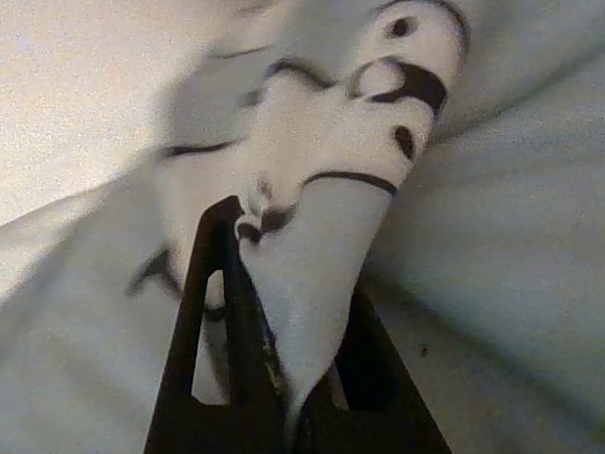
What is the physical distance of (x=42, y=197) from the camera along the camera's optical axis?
2.114 feet

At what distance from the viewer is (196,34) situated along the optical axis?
0.600 metres

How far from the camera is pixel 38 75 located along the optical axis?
2.040ft

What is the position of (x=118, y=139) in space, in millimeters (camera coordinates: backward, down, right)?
(-622, -89, -187)

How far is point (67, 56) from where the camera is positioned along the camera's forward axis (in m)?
0.618

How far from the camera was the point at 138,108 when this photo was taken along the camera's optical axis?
61.6 centimetres

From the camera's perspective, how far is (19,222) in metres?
0.657

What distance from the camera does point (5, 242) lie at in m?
0.671

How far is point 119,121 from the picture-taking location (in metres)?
0.618

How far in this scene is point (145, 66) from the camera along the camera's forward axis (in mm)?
610
